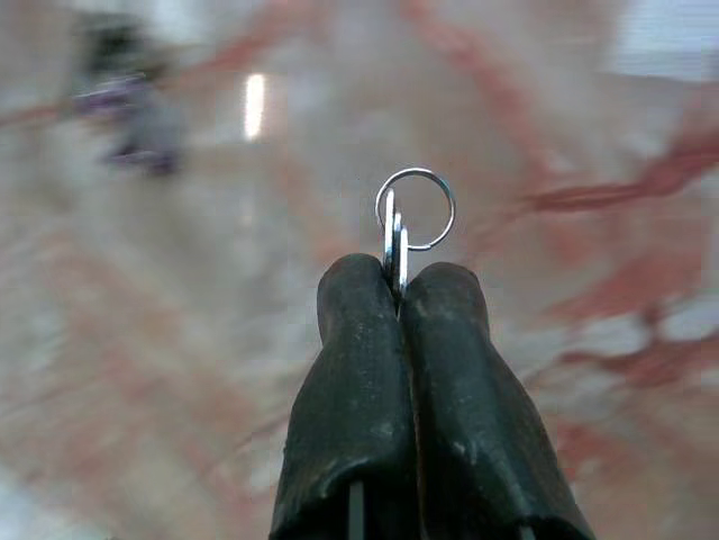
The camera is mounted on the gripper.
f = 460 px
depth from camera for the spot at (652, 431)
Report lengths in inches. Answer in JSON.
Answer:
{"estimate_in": 8}
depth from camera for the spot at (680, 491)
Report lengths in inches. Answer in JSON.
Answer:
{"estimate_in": 8}
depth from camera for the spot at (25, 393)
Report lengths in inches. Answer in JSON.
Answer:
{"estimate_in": 19}
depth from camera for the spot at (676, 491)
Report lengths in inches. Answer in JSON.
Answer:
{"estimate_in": 8}
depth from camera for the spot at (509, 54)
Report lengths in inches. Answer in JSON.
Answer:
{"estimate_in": 7}
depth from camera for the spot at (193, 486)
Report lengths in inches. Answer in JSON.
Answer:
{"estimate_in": 16}
